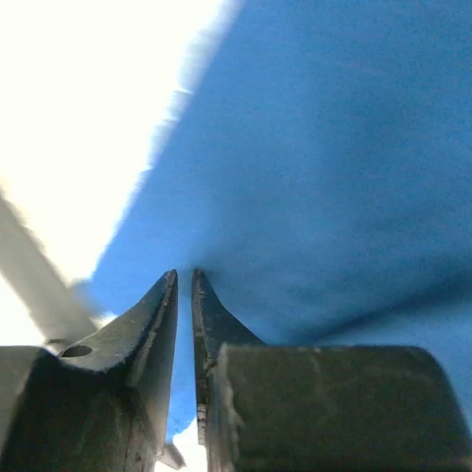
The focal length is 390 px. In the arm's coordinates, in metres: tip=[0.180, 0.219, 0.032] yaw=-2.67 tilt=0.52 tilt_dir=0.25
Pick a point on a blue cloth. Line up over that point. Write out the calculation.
Blue cloth: at (325, 176)
Where the gripper would land: (212, 243)
Offset right in the picture ≈ 0.038 m
Offset up in the picture ≈ 0.049 m
Picture right, in the arm's axes = (cos(yaw), sin(yaw)) = (cos(-2.67), sin(-2.67)) = (-0.891, -0.454)
Picture up, in the arm's axes = (-sin(yaw), cos(yaw)) = (0.454, -0.891)
Move = offset right × picture right + offset up × picture up = 0.038 × (-0.891, -0.454) + 0.049 × (0.454, -0.891) = (-0.012, -0.061) m
New position = tip + move = (0.180, 0.219) + (-0.012, -0.061) = (0.168, 0.158) m
Distance to move = √((-0.012)² + (-0.061)²) = 0.062 m
Already lined up (within 0.02 m)? 0.062 ≥ 0.02, so no
